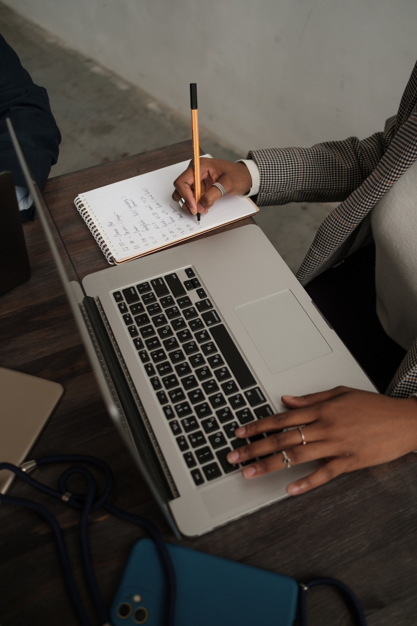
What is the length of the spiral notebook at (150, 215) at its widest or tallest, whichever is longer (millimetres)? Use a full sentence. The longest visible dimension of the spiral notebook at (150, 215) is 224 mm.
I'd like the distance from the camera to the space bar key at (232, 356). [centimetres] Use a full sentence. Seen from the camera, the space bar key at (232, 356) lies at a depth of 53.5 cm.
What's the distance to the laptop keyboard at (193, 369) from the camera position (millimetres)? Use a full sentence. Relative to the camera, the laptop keyboard at (193, 369) sits at a depth of 528 mm.
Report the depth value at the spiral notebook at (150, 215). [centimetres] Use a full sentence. Seen from the camera, the spiral notebook at (150, 215) lies at a depth of 65.3 cm.
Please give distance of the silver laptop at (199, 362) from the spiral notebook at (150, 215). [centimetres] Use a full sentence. The silver laptop at (199, 362) and the spiral notebook at (150, 215) are 22.6 cm apart.
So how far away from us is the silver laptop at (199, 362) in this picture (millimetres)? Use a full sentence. In camera coordinates, the silver laptop at (199, 362) has a depth of 532 mm.
